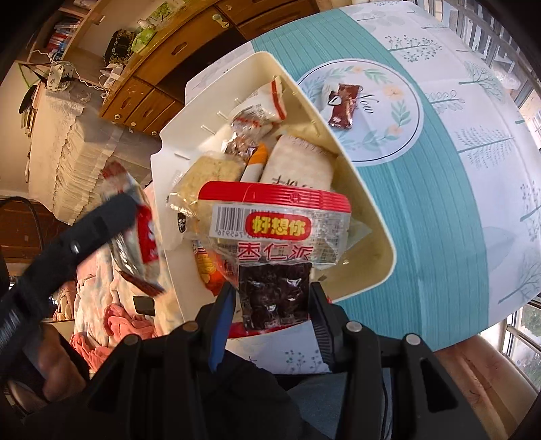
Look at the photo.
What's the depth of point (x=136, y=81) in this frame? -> 625 millimeters, roughly.
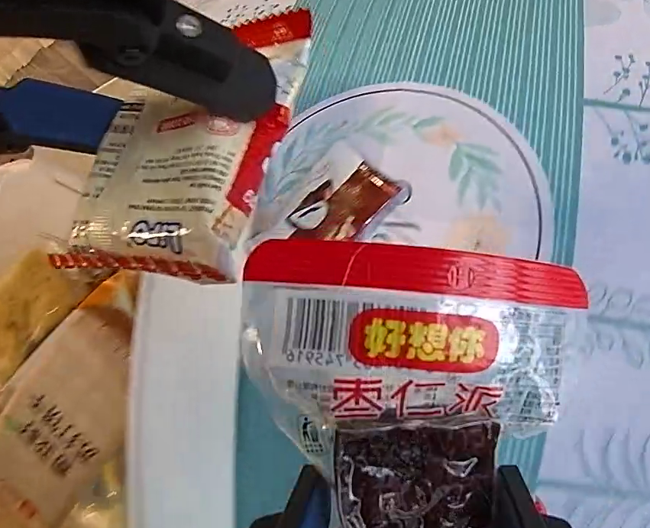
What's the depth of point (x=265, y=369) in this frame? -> 101 millimeters, roughly.
